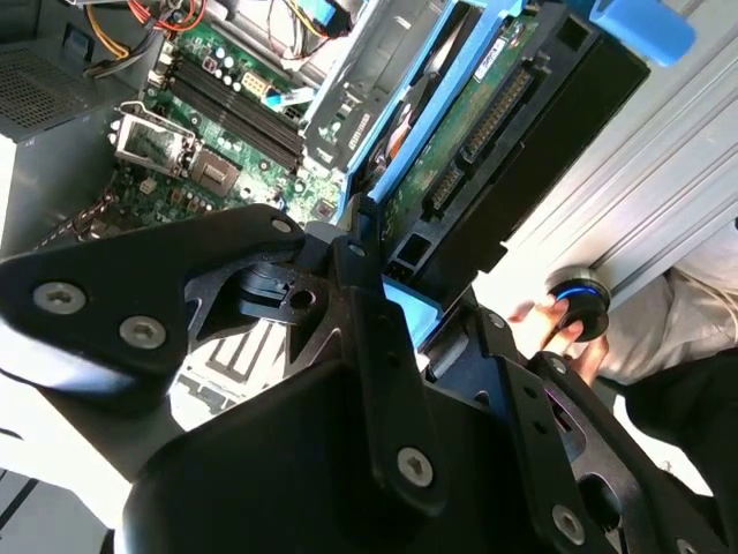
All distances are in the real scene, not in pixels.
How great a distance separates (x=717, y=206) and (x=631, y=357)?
15.90 inches

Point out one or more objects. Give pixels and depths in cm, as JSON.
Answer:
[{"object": "disk", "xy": [484, 128], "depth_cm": 11.0}]

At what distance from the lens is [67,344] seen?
6.1cm

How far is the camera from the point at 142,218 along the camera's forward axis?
0.490 meters

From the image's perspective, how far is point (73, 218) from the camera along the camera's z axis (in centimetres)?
45.0

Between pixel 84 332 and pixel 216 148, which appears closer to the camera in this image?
pixel 84 332

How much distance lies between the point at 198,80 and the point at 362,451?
1.341 feet

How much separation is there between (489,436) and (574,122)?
0.234 ft

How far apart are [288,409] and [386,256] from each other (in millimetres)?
66

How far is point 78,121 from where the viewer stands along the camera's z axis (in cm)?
35.8

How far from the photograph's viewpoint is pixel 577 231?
1.486 ft

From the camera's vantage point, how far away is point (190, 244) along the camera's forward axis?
9.0 cm

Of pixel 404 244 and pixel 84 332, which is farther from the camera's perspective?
pixel 404 244

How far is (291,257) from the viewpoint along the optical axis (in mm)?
110

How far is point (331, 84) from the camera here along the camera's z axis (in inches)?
10.44

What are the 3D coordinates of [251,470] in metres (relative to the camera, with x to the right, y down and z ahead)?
(-0.016, 0.026, 0.061)

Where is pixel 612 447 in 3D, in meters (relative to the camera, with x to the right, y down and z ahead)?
(0.053, 0.037, 0.098)

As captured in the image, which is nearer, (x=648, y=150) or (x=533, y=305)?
(x=648, y=150)
